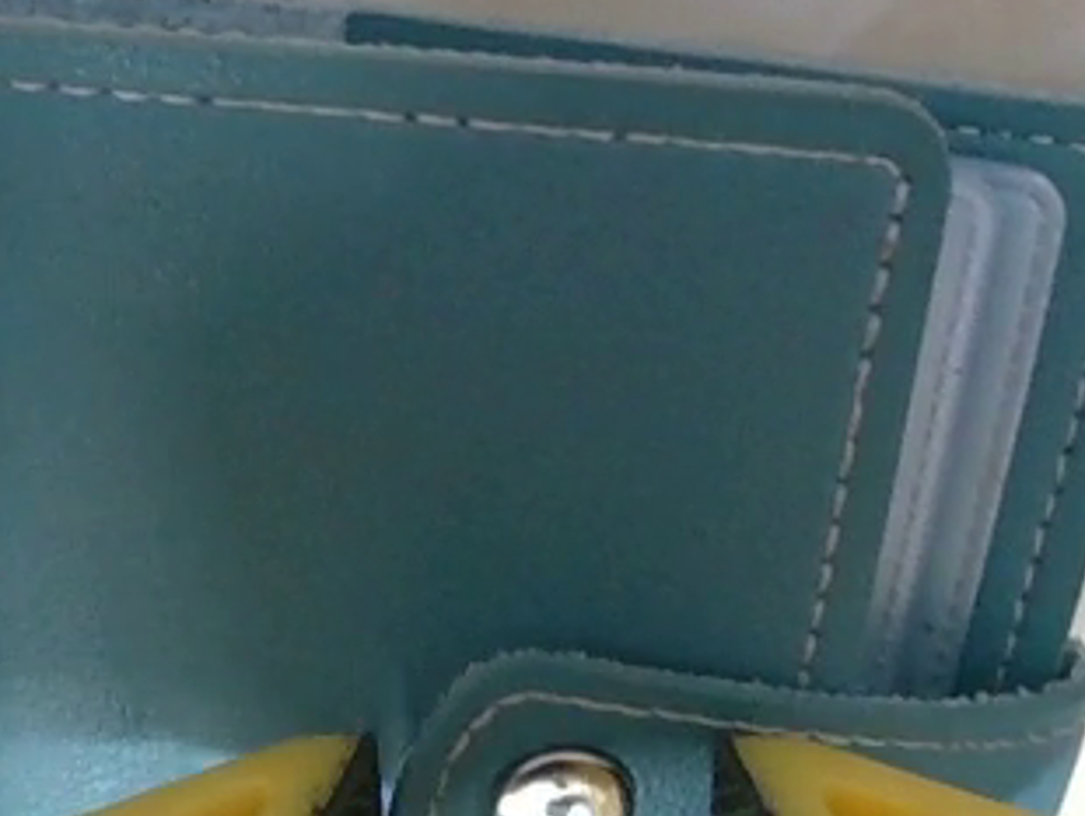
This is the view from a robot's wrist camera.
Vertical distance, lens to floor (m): 0.10
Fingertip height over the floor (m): 0.02
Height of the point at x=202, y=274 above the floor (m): 0.02
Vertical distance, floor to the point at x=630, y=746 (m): 0.02
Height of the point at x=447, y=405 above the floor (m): 0.02
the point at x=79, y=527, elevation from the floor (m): 0.02
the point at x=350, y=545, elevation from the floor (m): 0.02
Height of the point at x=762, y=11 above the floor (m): 0.00
